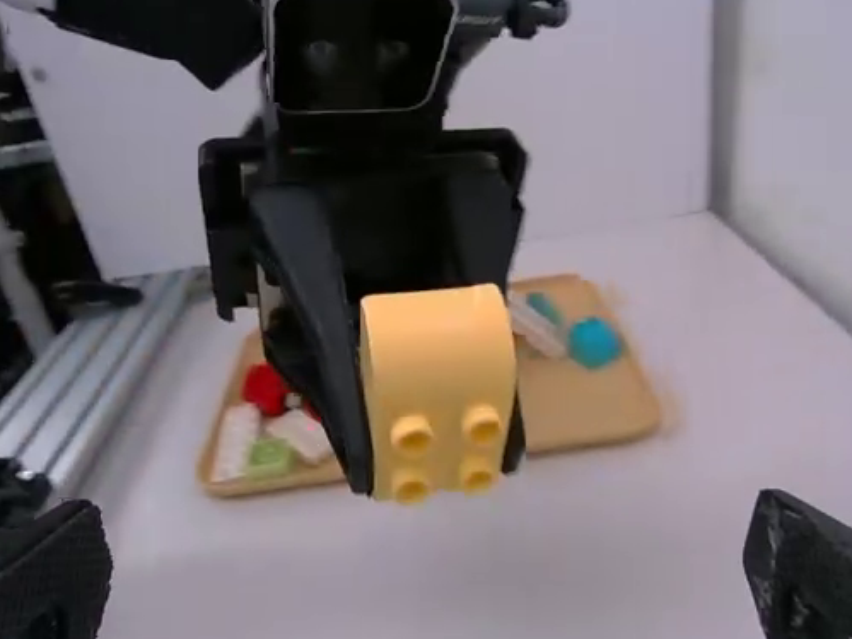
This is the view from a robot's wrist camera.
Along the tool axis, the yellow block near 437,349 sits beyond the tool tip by 54mm.
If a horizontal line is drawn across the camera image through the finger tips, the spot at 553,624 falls below it.
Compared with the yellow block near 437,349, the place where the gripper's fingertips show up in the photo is lower.
